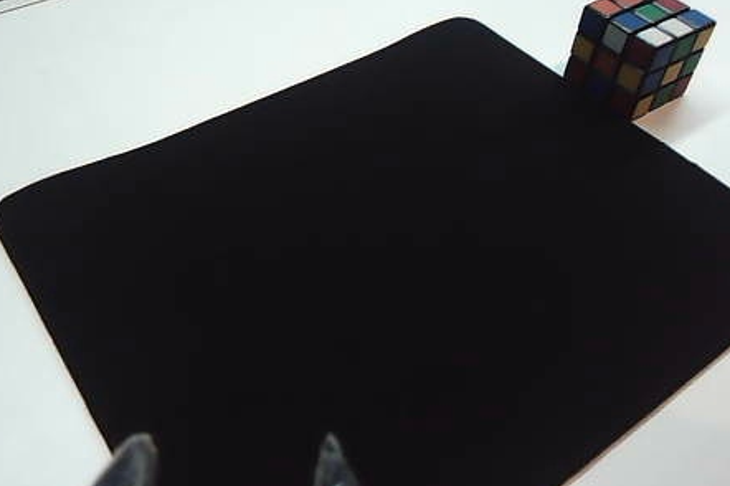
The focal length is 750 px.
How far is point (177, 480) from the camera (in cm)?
31.3
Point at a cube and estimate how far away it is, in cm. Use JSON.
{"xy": [641, 42], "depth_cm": 45.1}
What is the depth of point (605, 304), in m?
0.379
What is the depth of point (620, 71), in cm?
47.0
